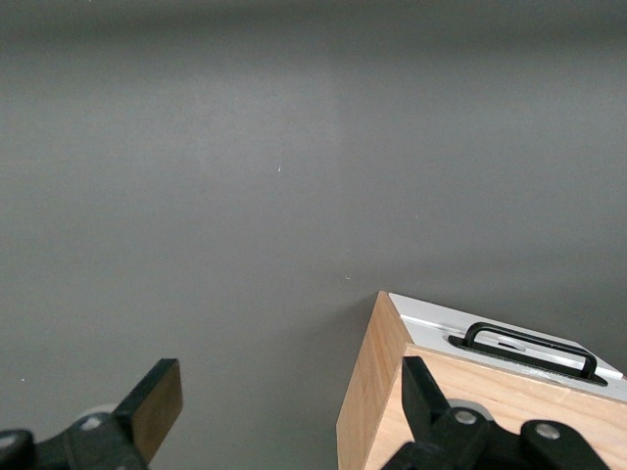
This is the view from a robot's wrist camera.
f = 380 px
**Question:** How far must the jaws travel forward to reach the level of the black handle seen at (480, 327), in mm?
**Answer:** 292 millimeters

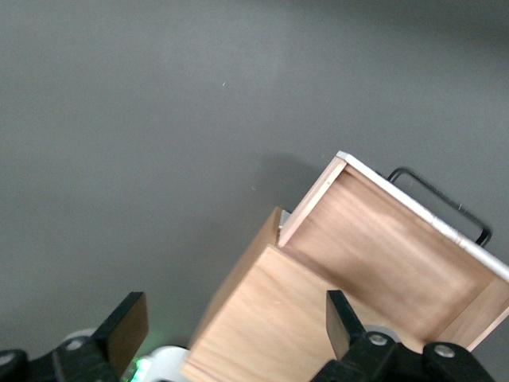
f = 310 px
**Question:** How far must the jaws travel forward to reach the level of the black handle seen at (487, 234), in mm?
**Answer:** 267 millimeters

